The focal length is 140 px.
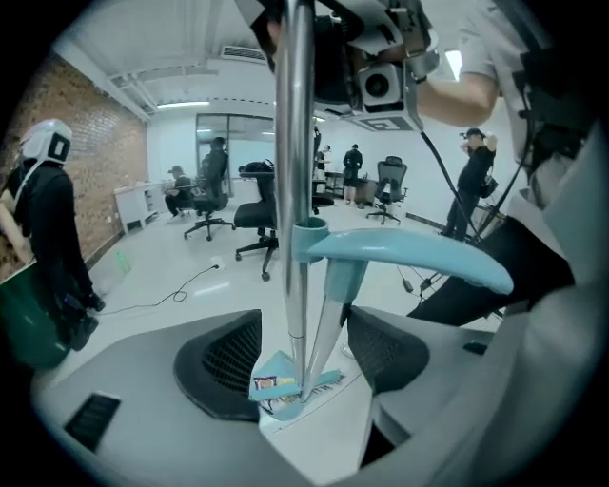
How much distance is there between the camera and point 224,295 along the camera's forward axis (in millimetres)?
819

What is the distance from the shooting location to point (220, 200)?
1.49 meters

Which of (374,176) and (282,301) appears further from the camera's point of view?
(374,176)

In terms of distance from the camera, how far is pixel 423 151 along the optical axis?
2374 mm

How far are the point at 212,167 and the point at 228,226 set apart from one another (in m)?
0.82

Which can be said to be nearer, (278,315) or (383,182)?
(278,315)

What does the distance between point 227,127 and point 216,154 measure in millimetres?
3244

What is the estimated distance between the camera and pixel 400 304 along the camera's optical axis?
0.82 meters

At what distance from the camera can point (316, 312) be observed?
766 mm

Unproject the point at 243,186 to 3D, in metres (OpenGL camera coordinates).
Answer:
(-1.690, 1.464, -3.525)

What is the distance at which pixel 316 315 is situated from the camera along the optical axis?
747 millimetres

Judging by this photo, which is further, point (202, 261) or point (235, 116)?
point (235, 116)

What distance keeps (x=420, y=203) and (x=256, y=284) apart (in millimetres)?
3703

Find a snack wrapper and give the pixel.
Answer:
(271, 384)

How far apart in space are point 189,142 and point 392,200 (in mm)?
4999

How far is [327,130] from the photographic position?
4.06m

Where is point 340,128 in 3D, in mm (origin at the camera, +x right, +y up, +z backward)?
(1057, 3517, -3734)

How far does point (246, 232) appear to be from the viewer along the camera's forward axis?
5.650 ft
